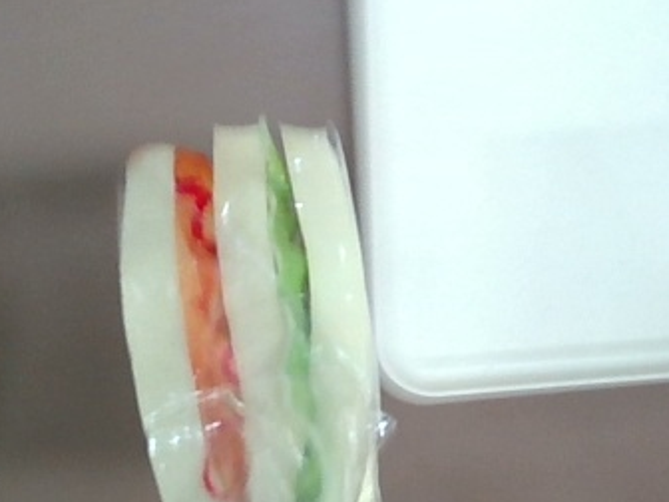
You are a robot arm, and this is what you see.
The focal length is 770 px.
camera-nearest of the wrapped wedge sandwich at (251, 399) and the surface at (558, 293) ... the wrapped wedge sandwich at (251, 399)
farther target (the surface at (405, 497), the surface at (216, 30)) ... the surface at (405, 497)
lens-to-surface at (271, 445) distance ... 0.13 metres
d(the wrapped wedge sandwich at (251, 399), the surface at (58, 42)) ... 0.28 metres
measured depth of the surface at (34, 178) ... 0.37 metres
distance from camera to the surface at (58, 42) ... 0.36 metres
